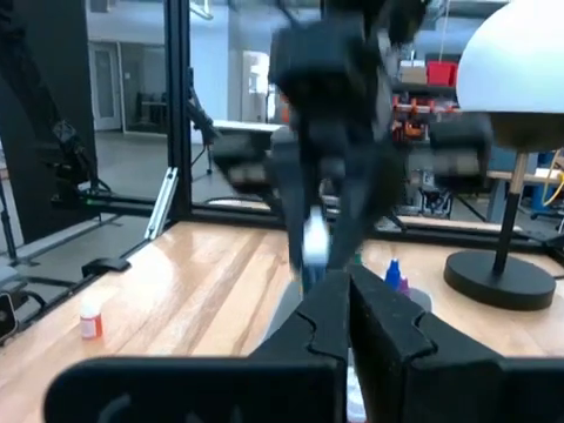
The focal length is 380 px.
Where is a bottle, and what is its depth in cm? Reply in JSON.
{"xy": [92, 329], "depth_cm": 39.2}
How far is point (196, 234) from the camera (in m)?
0.703
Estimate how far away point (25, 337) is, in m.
0.389
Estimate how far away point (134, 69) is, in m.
4.795
